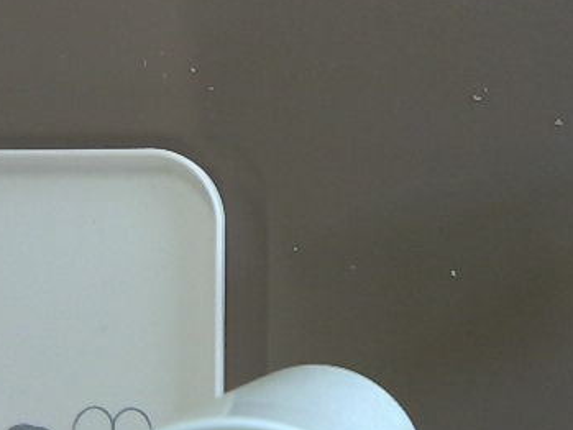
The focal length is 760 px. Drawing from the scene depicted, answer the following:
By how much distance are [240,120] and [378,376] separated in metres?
0.132

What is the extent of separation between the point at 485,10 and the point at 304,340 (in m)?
0.167

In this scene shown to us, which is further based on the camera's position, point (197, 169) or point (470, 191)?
point (197, 169)

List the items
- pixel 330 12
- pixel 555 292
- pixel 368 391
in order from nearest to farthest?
pixel 368 391, pixel 555 292, pixel 330 12

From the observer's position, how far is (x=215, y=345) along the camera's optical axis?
0.359 metres

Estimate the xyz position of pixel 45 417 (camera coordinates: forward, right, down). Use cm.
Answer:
(39.1, -11.5, 9.7)

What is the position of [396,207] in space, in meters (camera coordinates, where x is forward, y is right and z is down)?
(0.334, 0.049, -0.003)

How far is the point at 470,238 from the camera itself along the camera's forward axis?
324 millimetres

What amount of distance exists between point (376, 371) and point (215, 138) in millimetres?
129

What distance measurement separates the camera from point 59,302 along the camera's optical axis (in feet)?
1.267

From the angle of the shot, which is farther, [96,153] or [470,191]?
[96,153]

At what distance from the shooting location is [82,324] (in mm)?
383

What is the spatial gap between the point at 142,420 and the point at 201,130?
139mm

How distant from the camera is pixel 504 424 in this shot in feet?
1.061

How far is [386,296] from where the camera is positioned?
0.337 meters

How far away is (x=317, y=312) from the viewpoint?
34.7cm

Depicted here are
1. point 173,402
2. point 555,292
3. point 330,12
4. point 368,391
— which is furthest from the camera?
point 173,402

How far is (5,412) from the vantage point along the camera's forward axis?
0.398 metres

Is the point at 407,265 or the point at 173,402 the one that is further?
the point at 173,402

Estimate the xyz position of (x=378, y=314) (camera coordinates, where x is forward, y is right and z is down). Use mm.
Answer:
(339, 41, 44)

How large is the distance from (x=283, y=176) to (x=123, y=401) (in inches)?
5.17

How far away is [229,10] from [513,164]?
15.0cm

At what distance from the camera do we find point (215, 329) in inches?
14.14
